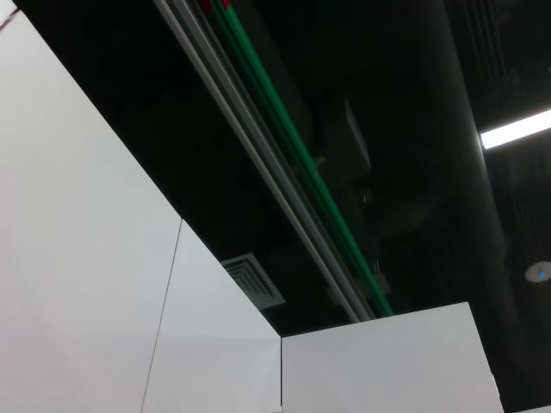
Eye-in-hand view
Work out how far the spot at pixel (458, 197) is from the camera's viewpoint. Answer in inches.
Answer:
Close to 118.2 in.
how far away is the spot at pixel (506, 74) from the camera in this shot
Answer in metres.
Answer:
2.435 m.
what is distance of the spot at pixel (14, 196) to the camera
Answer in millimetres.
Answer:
523 mm or so.
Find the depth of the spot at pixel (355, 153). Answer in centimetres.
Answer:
I'd estimate 274.2 cm.
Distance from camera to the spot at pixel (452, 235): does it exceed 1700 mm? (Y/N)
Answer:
Y
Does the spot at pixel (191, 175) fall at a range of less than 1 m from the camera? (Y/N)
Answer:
N
